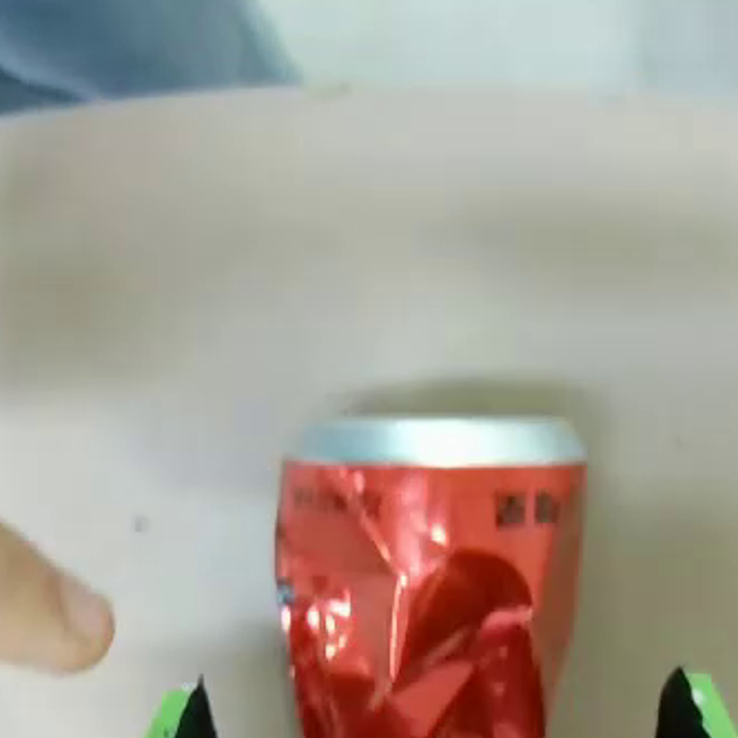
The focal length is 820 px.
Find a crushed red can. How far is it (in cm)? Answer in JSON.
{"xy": [426, 530], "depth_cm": 11.5}
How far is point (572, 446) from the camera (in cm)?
12.4
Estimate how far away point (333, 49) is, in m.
0.978
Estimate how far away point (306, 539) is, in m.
0.125
